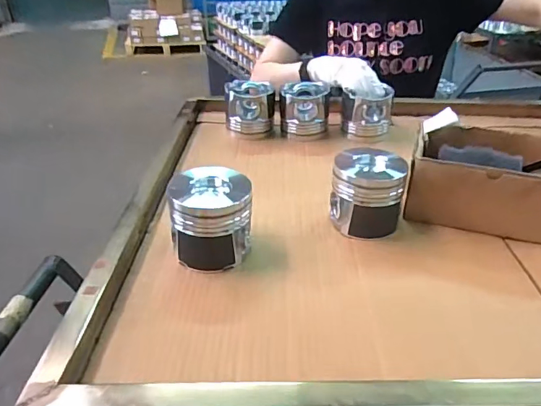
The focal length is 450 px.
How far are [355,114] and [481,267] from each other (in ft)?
1.28

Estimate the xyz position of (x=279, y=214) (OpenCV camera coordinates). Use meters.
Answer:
(0.012, 0.016, 0.626)

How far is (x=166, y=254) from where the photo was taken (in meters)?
0.55

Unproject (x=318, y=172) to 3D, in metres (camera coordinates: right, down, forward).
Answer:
(0.079, -0.049, 0.728)

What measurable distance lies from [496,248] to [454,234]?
54 mm

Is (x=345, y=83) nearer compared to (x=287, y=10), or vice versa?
(x=345, y=83)

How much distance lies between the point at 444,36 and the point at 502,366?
0.91m

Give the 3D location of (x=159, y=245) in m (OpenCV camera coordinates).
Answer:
(-0.136, 0.052, 0.561)

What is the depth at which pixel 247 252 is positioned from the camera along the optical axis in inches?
21.53

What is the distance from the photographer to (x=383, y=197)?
0.56 meters

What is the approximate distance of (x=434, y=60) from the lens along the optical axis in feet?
3.54

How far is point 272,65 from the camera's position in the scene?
3.418 feet

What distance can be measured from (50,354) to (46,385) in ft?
0.09

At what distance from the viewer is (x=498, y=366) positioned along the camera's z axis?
0.39 metres

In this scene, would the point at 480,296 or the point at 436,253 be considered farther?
the point at 436,253

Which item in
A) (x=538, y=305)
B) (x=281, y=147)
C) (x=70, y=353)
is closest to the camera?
(x=70, y=353)

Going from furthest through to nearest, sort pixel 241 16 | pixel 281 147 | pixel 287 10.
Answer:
pixel 241 16
pixel 287 10
pixel 281 147

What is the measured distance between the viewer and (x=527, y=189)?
20.56 inches

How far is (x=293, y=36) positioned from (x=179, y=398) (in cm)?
96.8

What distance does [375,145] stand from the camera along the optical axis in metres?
0.87

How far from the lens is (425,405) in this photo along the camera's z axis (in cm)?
33.9

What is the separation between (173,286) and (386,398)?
260 millimetres

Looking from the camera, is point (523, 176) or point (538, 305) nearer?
point (538, 305)
